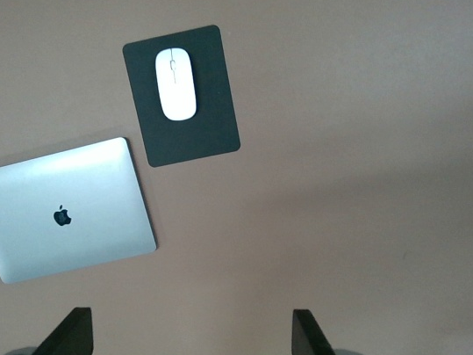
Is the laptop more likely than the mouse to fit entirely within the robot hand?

no

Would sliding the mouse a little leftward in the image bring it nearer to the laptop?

yes

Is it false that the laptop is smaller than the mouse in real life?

yes

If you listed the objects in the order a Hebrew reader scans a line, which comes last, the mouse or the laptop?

the laptop

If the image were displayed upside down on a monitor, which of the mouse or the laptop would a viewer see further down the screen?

the mouse

